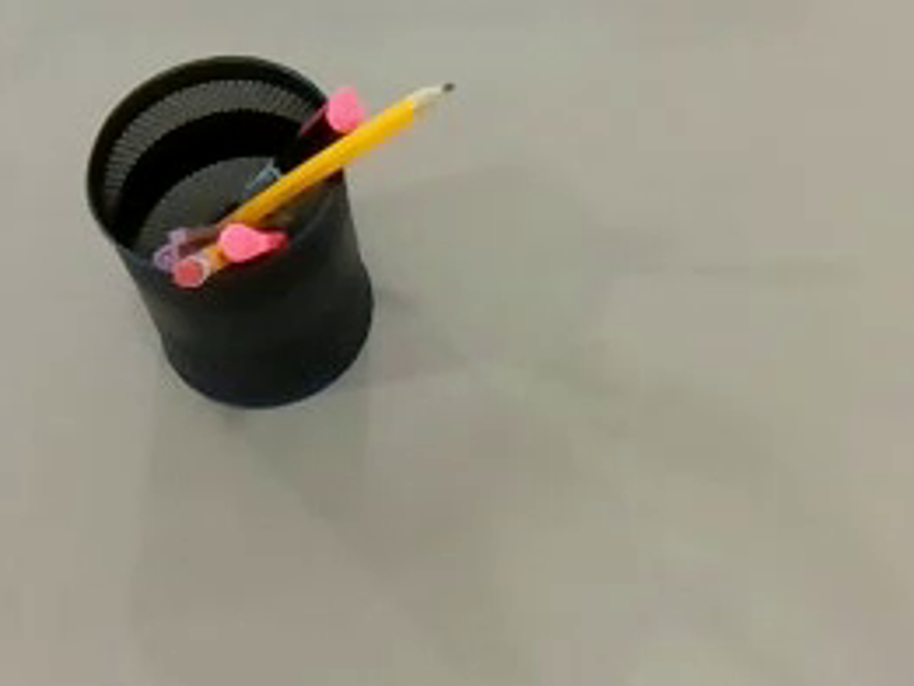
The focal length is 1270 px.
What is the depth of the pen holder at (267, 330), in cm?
44.8
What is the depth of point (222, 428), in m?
0.46
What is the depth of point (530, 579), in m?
0.43
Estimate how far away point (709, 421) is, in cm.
43.8
